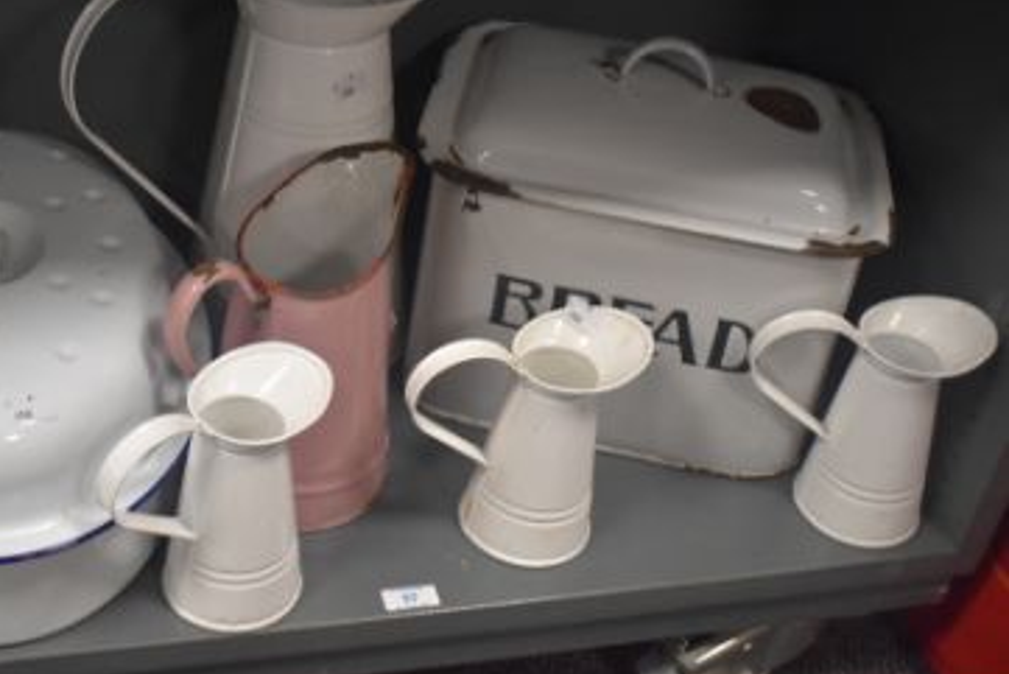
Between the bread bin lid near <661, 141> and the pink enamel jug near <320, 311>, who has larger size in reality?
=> bread bin lid
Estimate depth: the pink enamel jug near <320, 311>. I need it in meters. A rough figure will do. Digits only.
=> 1.4
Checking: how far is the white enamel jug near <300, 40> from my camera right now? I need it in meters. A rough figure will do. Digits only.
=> 1.4
